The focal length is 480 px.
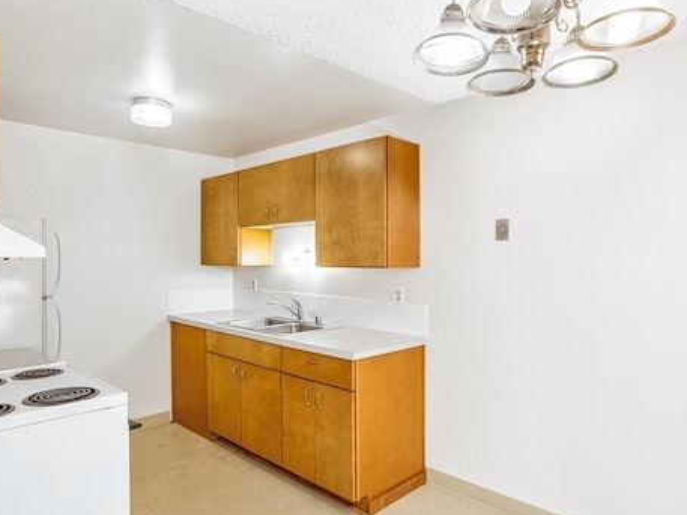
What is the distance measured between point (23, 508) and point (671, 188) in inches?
110

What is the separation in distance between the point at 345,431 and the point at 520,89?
6.23 ft

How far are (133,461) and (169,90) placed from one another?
8.04ft

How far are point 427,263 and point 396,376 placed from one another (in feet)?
2.36

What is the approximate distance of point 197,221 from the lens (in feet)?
14.3

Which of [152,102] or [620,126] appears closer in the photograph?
[620,126]

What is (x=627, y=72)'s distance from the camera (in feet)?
6.99

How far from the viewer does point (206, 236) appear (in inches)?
168

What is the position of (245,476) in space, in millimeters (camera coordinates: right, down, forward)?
(-621, 1405, 3053)

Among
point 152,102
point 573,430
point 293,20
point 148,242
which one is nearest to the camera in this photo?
point 293,20

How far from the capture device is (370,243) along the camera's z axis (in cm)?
285

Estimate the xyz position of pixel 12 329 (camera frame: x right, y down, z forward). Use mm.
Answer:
(-2269, 498, 3363)

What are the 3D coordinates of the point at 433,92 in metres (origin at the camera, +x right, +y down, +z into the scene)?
(0.51, -0.93, 2.68)

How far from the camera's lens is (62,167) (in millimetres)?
3582

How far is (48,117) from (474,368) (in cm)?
318

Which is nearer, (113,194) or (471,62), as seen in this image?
(471,62)

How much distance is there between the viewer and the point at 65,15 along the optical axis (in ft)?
6.20

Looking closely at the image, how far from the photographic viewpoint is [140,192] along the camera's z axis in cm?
398

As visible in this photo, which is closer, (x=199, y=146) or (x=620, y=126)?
(x=620, y=126)

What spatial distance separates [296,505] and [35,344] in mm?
2215

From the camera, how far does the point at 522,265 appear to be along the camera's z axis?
2508 millimetres

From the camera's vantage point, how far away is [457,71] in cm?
137

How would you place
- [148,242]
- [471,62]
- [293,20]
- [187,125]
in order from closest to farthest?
[471,62], [293,20], [187,125], [148,242]
